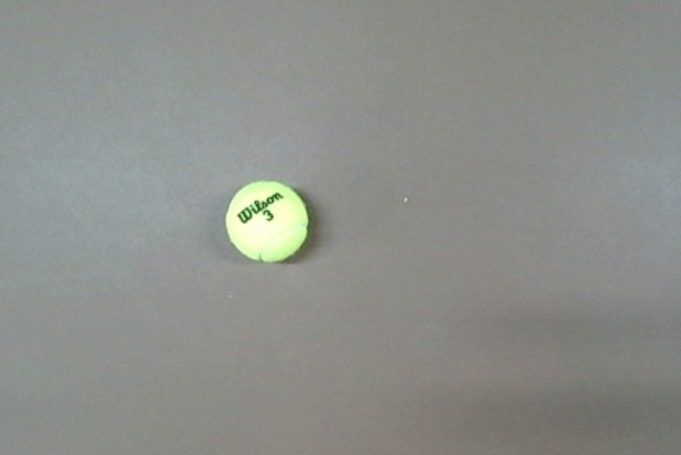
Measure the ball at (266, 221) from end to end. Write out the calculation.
Real span: about 6.7 cm
Edges: (225, 221), (307, 221)
Span in pixels = 307 - 225 = 82 px
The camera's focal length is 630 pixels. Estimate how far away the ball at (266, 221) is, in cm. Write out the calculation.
Depth = focal length * real span / span in pixels = 630 * 6.7 / 82 = 51.5 cm
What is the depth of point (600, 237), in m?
0.58
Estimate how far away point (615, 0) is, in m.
0.55
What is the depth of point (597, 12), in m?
0.56
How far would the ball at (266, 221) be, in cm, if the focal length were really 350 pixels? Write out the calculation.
Depth = focal length * real span / span in pixels = 350 * 6.7 / 82 = 28.6 cm
